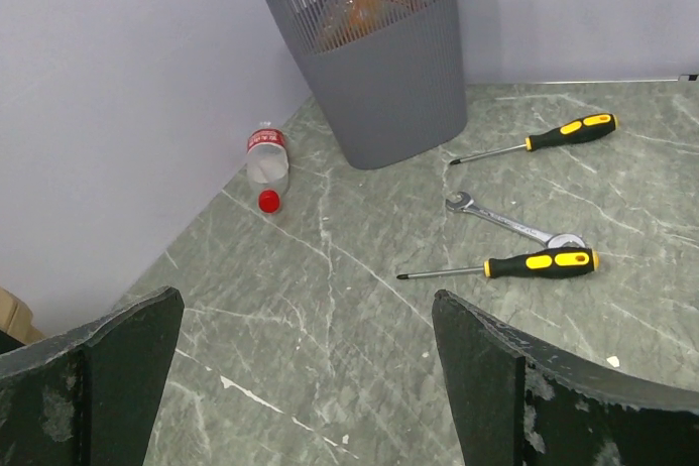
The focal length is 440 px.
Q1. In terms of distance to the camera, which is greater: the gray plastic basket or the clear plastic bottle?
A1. The clear plastic bottle.

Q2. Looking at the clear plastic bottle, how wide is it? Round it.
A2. 7 centimetres.

